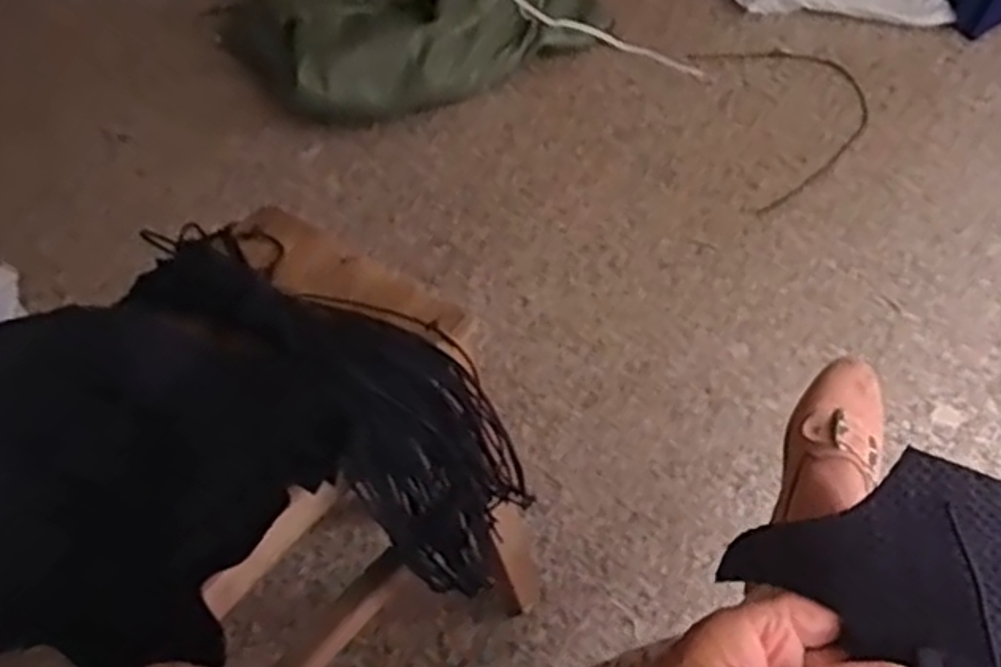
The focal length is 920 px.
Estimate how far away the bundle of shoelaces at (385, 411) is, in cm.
67.1
